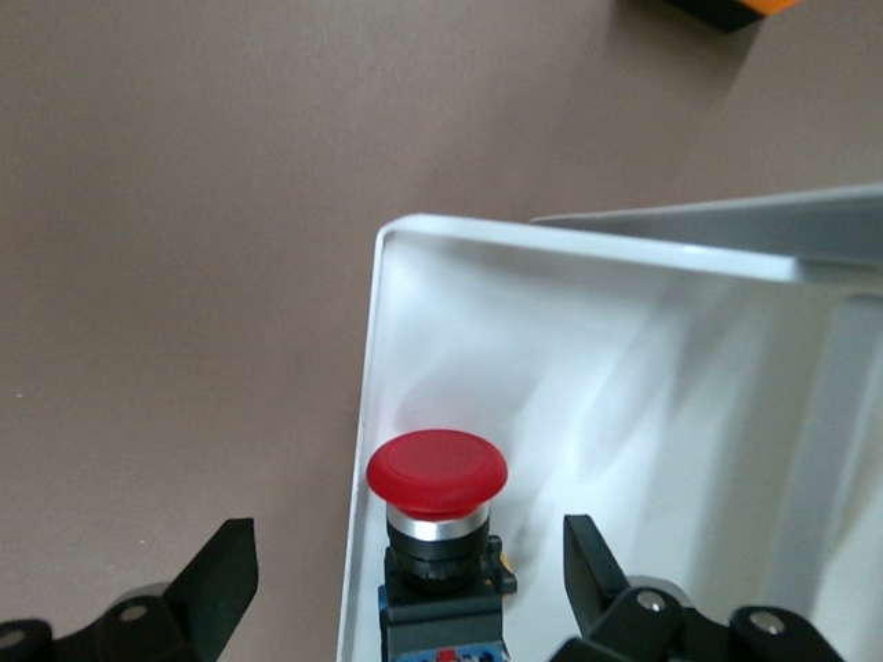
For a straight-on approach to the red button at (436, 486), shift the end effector 0.9 cm to the right and 2.3 cm up.
